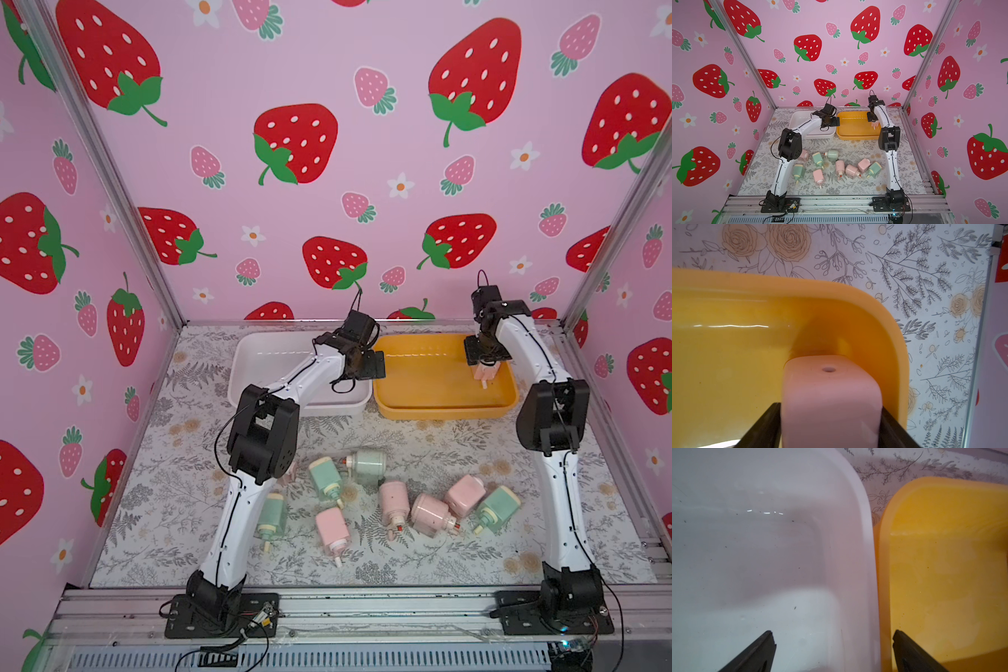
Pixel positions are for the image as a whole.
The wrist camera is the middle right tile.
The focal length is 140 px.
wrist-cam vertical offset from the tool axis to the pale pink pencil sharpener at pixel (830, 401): up 3 cm
